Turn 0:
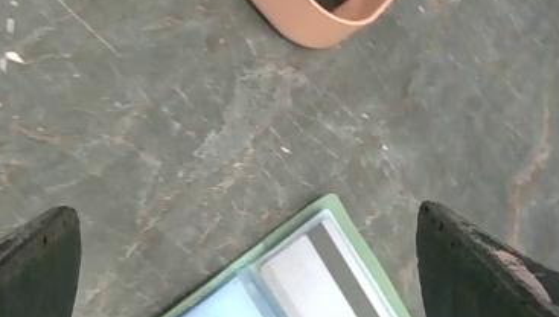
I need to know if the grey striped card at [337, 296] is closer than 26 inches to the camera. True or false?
True
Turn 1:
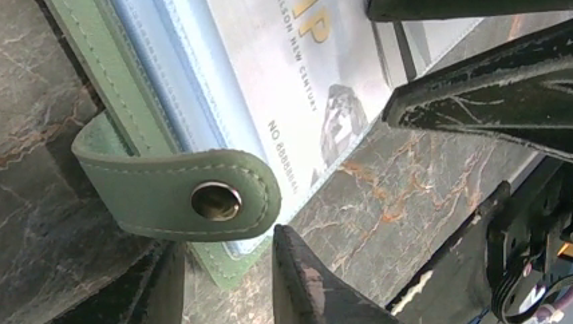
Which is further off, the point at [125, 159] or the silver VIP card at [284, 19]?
The silver VIP card at [284, 19]
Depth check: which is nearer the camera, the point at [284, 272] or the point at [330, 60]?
The point at [284, 272]
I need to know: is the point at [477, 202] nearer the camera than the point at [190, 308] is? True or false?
False
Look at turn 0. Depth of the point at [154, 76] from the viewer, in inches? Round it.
14 inches
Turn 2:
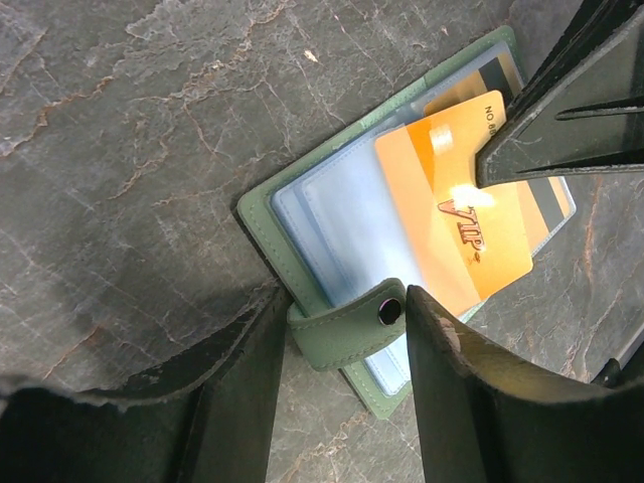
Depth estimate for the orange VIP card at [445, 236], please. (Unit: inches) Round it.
7 inches
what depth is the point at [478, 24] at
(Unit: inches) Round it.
8 inches
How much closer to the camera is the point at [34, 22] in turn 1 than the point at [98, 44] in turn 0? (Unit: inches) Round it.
9 inches
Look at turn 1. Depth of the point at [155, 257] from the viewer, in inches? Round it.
5 inches
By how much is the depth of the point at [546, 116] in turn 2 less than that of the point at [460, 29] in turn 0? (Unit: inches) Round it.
14 inches
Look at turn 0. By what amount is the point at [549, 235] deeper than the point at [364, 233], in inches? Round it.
4 inches
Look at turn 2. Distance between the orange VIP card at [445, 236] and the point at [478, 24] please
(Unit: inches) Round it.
4 inches
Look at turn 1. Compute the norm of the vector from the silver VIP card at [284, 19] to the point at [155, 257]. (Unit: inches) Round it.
3 inches
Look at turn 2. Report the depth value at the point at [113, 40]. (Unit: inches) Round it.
5 inches
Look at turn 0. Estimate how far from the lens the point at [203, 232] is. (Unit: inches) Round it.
14 inches
